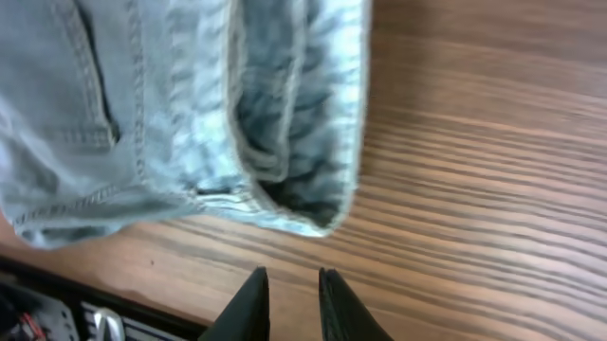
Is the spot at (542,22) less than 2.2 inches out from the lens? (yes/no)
No

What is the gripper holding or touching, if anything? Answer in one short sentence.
The gripper does not appear to be holding anything.

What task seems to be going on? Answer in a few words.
Folding or arranging a garment

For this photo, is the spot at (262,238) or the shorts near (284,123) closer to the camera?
The shorts near (284,123)

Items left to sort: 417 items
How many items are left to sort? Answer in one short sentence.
There are 417 items left to sort.

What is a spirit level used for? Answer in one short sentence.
A spirit level is used to check whether a surface is level or upright.

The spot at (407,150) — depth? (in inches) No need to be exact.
7 inches

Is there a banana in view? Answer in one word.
No

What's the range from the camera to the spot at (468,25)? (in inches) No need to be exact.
6 inches

